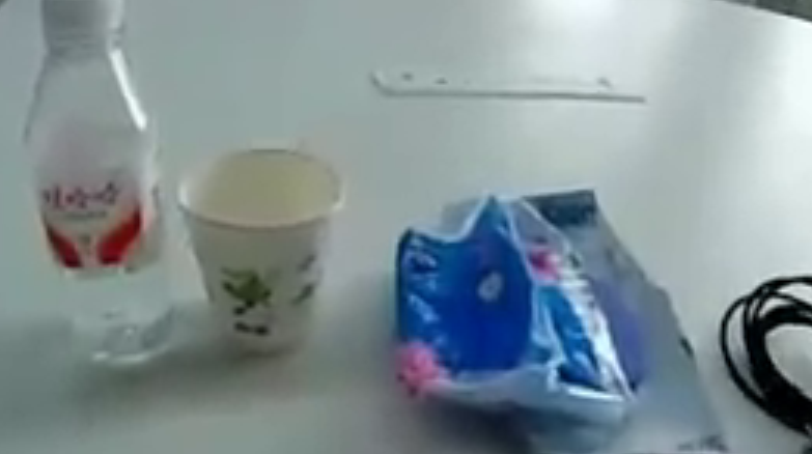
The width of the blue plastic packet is 109 millimetres.
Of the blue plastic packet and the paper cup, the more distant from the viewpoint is the blue plastic packet.
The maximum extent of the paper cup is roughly 95 millimetres.
